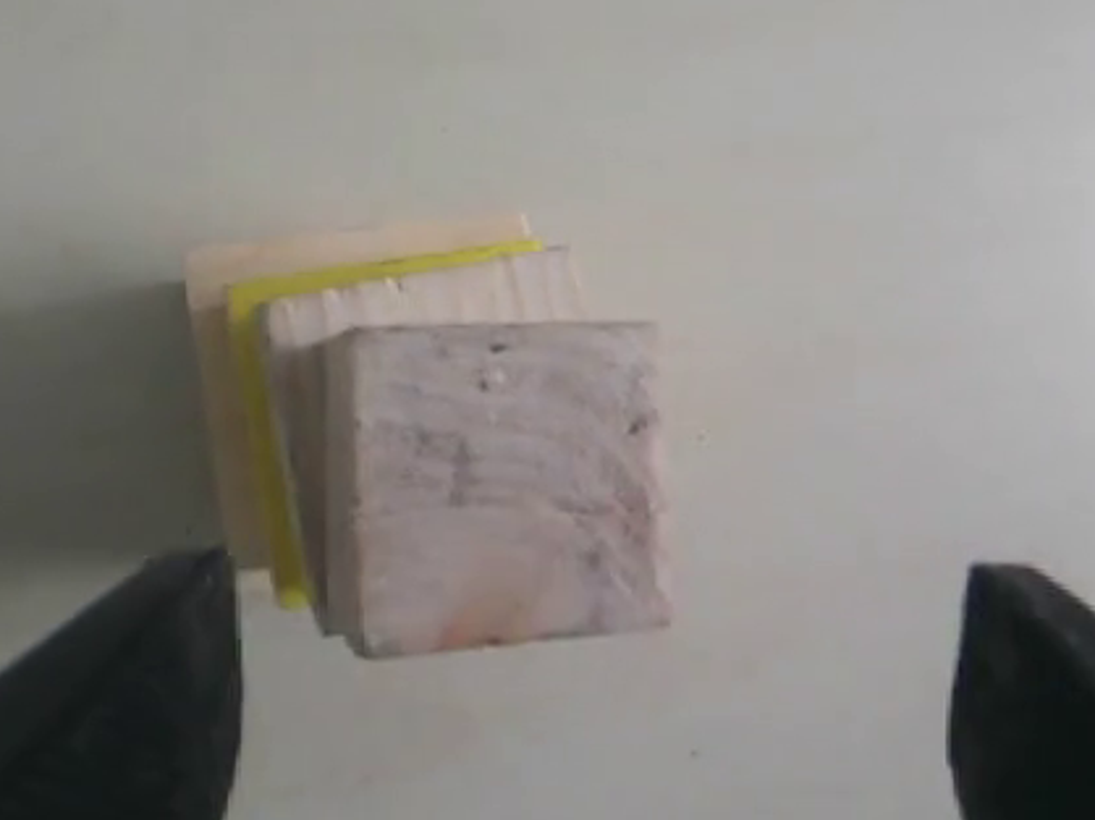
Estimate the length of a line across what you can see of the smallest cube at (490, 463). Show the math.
True span ≈ 3.8 cm
Opposite edges: (483, 325), (500, 644)
Apparent span = √((500 − 483)² + (644 − 325)²) = 319 px
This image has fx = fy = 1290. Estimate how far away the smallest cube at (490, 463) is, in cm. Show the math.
Depth = focal length × true span ÷ apparent span = 1290 × 3.8 ÷ 319 = 15.4 cm
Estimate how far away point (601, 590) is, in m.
0.155
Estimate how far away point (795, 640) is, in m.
0.410
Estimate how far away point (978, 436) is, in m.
0.432
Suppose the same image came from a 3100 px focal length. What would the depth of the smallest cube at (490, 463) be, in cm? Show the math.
Depth = focal length × true span ÷ apparent span = 3100 × 3.8 ÷ 319 = 36.9 cm
